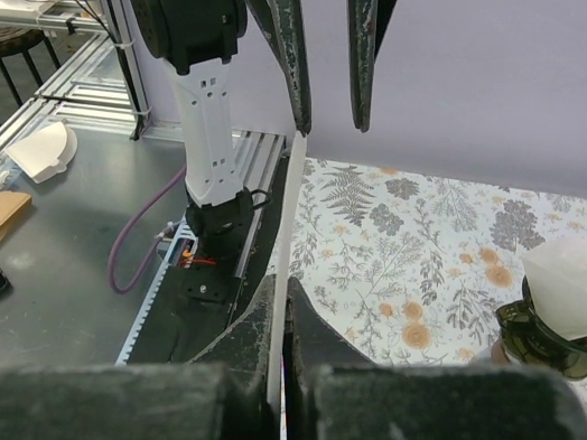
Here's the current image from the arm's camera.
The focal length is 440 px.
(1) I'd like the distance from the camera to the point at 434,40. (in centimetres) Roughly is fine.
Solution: 72cm, roughly.
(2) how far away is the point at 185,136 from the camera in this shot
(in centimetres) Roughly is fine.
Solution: Roughly 50cm.
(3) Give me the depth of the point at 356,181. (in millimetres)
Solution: I'd estimate 825mm.
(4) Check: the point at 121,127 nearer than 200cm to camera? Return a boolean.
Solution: True
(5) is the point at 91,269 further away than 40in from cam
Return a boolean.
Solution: False
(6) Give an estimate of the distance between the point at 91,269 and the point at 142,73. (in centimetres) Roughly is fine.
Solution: roughly 41cm
